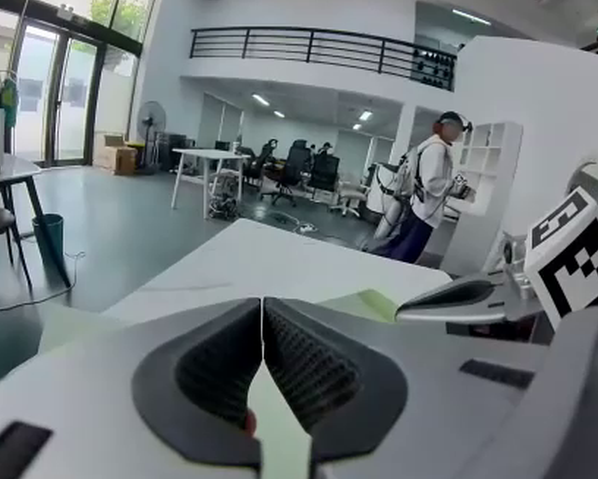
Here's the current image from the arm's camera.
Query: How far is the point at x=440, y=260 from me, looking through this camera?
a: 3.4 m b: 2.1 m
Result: a
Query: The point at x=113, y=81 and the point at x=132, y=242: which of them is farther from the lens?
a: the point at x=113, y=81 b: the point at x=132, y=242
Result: a
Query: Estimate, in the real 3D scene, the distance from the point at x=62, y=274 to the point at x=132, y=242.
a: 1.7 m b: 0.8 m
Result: b
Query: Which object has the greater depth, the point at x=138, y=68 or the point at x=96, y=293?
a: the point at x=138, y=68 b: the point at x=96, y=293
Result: a
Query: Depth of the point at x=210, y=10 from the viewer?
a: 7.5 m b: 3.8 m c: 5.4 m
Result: b
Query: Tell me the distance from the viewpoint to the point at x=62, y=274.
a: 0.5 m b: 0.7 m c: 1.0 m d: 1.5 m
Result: c
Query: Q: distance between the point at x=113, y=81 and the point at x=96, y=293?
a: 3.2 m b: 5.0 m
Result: b
